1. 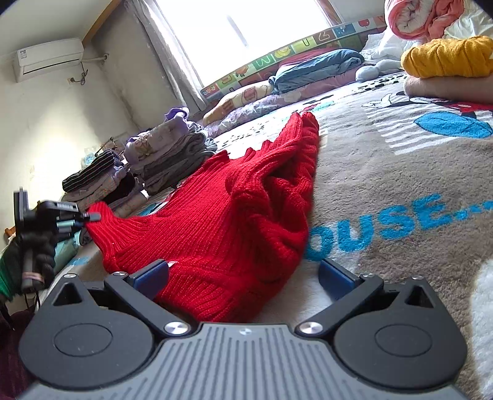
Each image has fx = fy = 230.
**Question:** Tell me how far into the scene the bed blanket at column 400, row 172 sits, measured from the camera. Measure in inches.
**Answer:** 6.5

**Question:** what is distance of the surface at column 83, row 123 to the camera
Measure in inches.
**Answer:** 68.8

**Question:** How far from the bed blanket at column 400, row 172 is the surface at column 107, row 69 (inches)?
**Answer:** 116.1

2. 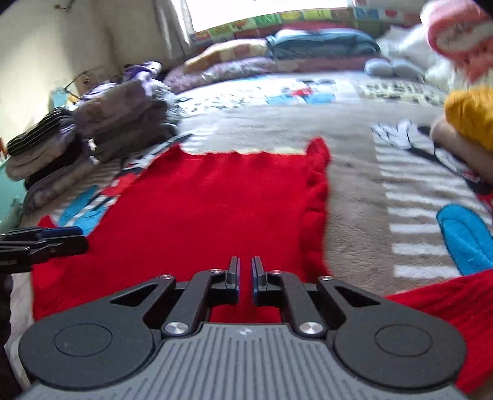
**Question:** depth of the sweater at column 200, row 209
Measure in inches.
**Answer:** 9.7

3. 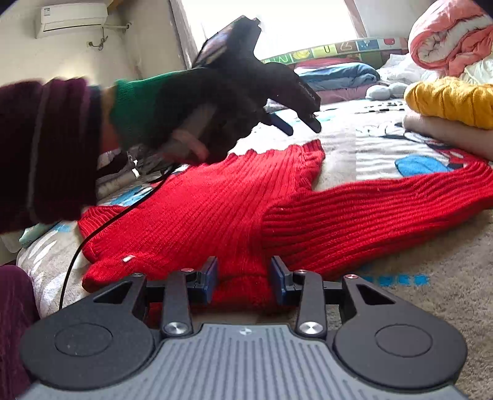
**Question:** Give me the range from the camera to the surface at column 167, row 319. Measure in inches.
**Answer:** 2.4

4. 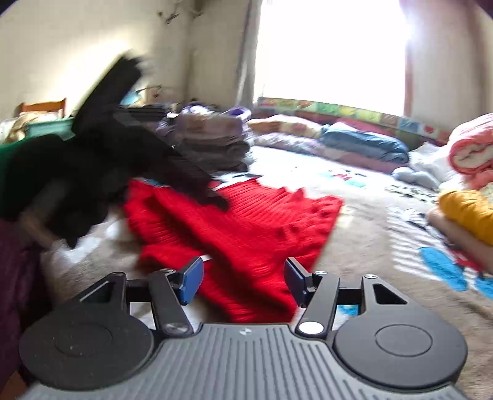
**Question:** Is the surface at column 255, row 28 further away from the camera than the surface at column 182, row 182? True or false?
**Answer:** True

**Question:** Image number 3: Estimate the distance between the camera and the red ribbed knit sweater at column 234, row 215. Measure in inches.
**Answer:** 9.3

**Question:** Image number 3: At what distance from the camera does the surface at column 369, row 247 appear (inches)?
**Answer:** 5.3

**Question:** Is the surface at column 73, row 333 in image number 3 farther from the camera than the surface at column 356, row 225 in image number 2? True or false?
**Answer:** False

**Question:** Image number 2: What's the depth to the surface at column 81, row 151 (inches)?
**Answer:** 19.2

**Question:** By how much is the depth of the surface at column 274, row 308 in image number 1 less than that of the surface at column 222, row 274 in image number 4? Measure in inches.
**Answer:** 3.9

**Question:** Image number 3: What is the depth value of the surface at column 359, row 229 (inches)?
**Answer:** 6.0

